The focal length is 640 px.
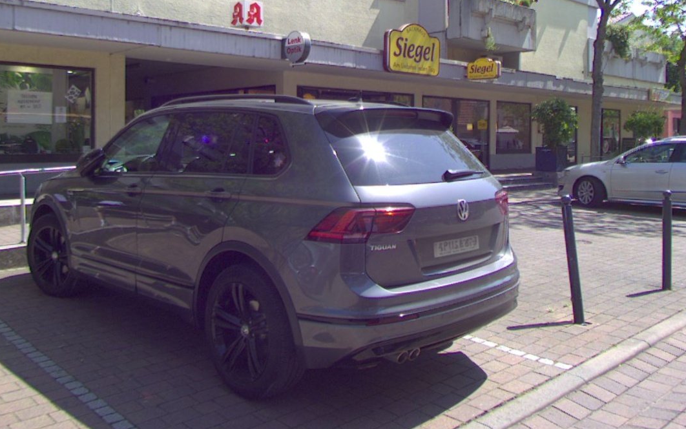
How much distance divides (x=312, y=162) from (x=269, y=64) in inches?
459

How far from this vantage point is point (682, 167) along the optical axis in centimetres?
1264

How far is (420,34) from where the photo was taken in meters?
15.9

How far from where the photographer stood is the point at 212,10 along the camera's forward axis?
14.2m

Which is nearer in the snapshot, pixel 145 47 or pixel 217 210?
pixel 217 210

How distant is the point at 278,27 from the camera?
51.2 feet

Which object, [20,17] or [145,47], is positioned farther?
[145,47]

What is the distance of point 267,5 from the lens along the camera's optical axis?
15.3 metres

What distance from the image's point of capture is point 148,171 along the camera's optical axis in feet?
14.2

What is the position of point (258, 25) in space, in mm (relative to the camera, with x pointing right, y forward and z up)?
(-1778, 13056, 3807)

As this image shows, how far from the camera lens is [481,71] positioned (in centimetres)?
1741

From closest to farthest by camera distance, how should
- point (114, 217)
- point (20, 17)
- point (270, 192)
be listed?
point (270, 192) < point (114, 217) < point (20, 17)

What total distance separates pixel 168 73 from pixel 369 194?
18.2 m

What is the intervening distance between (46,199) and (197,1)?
9677mm

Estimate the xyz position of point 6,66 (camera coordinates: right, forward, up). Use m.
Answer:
(-6.50, 11.69, 2.73)

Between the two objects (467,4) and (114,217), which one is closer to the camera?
(114,217)

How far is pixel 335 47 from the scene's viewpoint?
46.6ft

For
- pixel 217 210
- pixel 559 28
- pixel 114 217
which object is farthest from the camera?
pixel 559 28

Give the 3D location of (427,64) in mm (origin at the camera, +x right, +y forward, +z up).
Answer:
(2132, 16243, 3666)

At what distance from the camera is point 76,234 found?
16.3 ft

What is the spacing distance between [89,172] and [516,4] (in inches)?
702

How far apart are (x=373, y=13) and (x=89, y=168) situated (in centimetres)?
1447

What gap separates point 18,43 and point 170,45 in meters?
2.87
